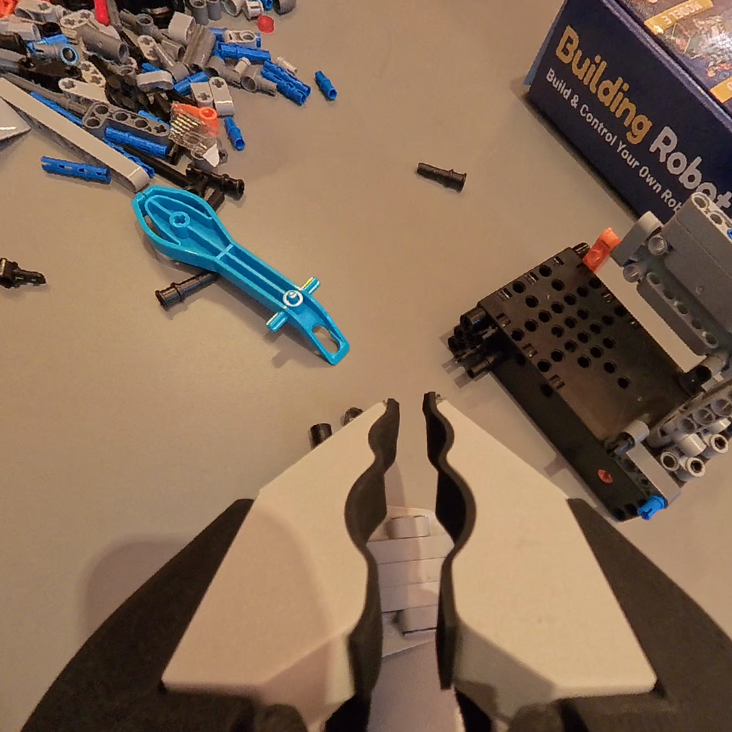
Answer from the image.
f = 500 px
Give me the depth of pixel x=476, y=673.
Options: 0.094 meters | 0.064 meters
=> 0.064 meters
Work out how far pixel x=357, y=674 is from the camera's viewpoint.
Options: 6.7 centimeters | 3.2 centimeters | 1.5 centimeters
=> 6.7 centimeters
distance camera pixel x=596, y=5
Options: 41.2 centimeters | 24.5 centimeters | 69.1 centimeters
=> 24.5 centimeters
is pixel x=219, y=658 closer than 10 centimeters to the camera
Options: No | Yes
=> Yes
